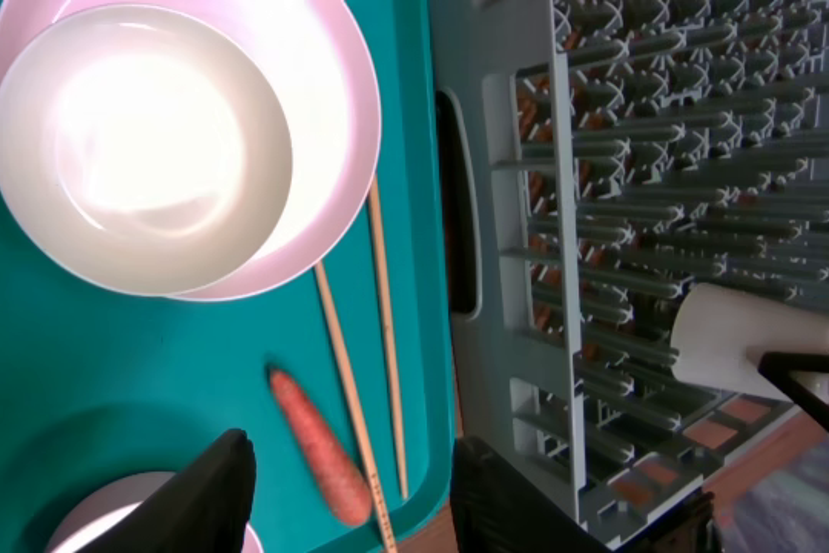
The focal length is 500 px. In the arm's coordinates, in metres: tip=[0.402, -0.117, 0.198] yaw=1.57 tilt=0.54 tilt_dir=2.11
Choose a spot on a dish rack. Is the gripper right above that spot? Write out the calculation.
Dish rack: at (565, 182)
Spot straight below the gripper: (192, 288)
Gap right in the picture ≈ 0.175 m
Gap up in the picture ≈ 0.053 m
Picture right, in the arm's axes = (cos(yaw), sin(yaw)) = (cos(1.57), sin(1.57)) = (0.001, 1.000)
Picture up, in the arm's axes = (-sin(yaw), cos(yaw)) = (-1.000, 0.001)
Move = gap right × picture right + gap up × picture up = 0.175 × (0.001, 1.000) + 0.053 × (-1.000, 0.001) = (-0.053, 0.175) m
Goal = tip + move = (0.402, -0.117) + (-0.053, 0.175) = (0.349, 0.058) m
Distance to move = √((-0.053)² + 0.175²) = 0.183 m
Lined up (within 0.02 m)? 0.183 ≥ 0.02, so no
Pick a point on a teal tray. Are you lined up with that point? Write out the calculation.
Teal tray: at (51, 384)
Spot straight below the gripper: (192, 288)
Gap right in the picture ≈ -0.067 m
Gap up in the picture ≈ -0.049 m
Picture right, in the arm's axes = (cos(yaw), sin(yaw)) = (cos(1.57), sin(1.57)) = (0.001, 1.000)
Picture up, in the arm's axes = (-sin(yaw), cos(yaw)) = (-1.000, 0.001)
Move = gap right × picture right + gap up × picture up = -0.067 × (0.001, 1.000) + (-0.049) × (-1.000, 0.001) = (0.049, -0.067) m
Goal = tip + move = (0.402, -0.117) + (0.049, -0.067) = (0.451, -0.184) m
Distance to move = √(0.049² + (-0.067)²) = 0.083 m
Lined up (within 0.02 m)? 0.083 ≥ 0.02, so no
